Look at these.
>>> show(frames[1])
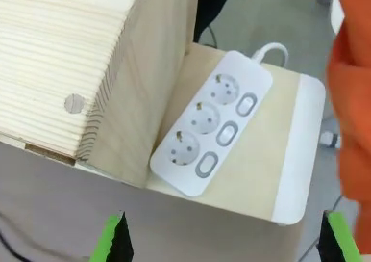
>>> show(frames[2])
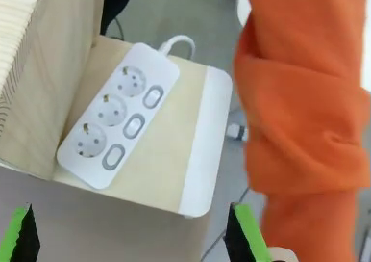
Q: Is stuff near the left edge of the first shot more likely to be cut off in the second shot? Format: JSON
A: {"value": "yes"}
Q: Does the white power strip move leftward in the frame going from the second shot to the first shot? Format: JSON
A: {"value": "no"}
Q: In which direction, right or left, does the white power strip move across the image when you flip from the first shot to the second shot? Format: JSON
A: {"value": "left"}
